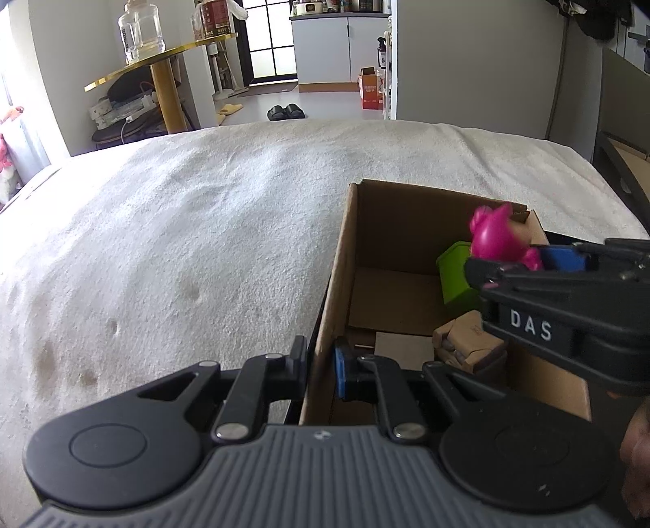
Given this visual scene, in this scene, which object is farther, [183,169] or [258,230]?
[183,169]

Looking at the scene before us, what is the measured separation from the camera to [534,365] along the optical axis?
0.16m

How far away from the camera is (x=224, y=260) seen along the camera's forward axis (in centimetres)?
30.3

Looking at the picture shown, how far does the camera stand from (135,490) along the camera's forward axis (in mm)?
36

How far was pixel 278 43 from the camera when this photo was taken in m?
2.32

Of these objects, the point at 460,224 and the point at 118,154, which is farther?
the point at 118,154

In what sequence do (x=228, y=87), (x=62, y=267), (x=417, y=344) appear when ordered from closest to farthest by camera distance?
(x=417, y=344) → (x=62, y=267) → (x=228, y=87)

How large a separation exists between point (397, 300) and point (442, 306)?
0.127 feet

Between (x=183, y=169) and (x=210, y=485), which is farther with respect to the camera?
(x=183, y=169)

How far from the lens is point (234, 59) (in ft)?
7.90

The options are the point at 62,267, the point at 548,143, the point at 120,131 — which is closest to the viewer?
the point at 62,267

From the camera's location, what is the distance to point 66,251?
0.36 m

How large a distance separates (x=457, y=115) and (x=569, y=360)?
1.55m

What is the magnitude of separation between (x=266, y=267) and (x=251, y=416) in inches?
9.18

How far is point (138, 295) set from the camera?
0.915ft

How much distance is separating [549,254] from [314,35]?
2.59 meters

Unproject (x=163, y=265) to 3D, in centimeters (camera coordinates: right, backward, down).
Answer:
(-17.6, -30.7, -0.5)

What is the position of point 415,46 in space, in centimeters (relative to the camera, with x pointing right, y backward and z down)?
(43.3, -103.7, -100.7)

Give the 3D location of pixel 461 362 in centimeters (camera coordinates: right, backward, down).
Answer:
(9.0, -17.0, 5.9)

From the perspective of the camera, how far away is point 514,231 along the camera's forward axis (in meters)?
0.14

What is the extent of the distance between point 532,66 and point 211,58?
8.680 ft

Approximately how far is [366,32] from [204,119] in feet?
4.82

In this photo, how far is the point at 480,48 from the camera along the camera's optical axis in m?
0.96
